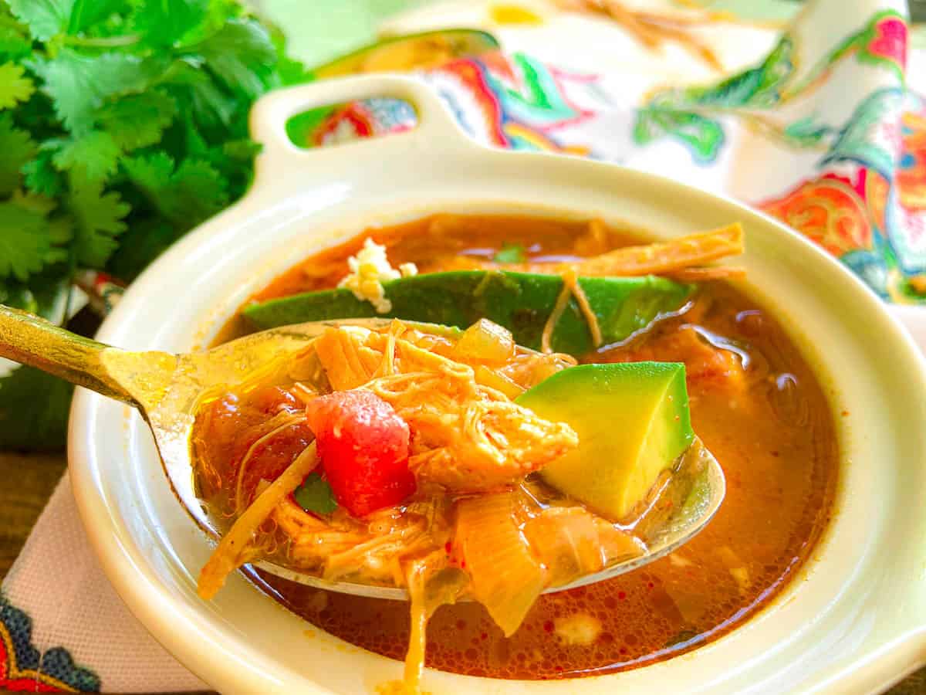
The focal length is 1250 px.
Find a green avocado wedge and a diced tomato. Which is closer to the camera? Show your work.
Green avocado wedge: at (494, 304), depth ~ 22.9 cm
Diced tomato: at (362, 449), depth ~ 17.0 cm
Compare the depths: 17.0 < 22.9
Answer: diced tomato
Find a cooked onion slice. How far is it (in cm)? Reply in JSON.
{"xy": [497, 557], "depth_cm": 16.8}
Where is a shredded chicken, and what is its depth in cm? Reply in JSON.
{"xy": [445, 411], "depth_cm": 18.2}
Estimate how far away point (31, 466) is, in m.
0.234
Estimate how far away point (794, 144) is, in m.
0.287
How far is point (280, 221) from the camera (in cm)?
24.3
